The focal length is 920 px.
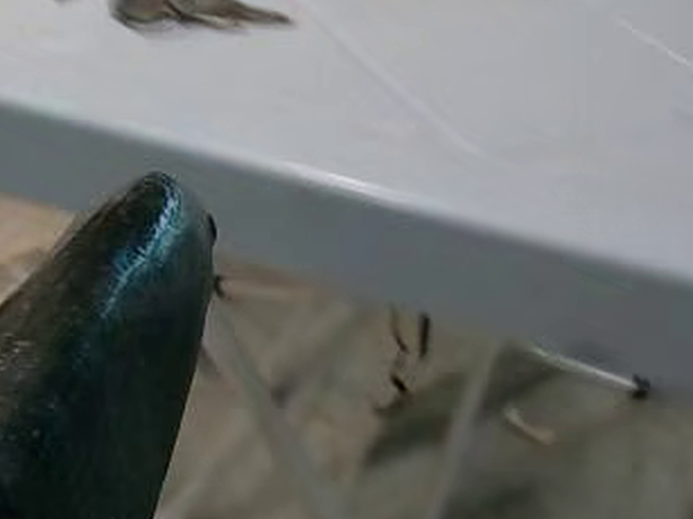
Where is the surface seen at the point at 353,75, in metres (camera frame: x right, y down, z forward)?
(0.003, -0.063, 0.313)

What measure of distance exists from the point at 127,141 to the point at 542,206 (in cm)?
12.8

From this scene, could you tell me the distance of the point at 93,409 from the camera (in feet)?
0.234

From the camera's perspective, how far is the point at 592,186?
263 millimetres

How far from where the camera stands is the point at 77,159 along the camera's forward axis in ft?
0.965

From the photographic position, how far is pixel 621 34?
13.58 inches

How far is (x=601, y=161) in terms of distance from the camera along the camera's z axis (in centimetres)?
27.4

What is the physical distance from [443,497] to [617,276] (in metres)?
0.812

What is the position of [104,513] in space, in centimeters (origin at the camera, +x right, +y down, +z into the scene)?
(-1.9, 2.0, 7.5)

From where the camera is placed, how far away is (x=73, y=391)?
0.225ft

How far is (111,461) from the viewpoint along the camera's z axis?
0.075m

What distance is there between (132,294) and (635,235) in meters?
0.191

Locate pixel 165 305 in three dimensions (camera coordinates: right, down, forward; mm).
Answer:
(-17, 4, 87)

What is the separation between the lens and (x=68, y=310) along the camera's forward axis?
0.074 metres

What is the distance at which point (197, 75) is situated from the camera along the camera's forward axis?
1.016 feet

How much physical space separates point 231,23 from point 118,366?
11.05 inches
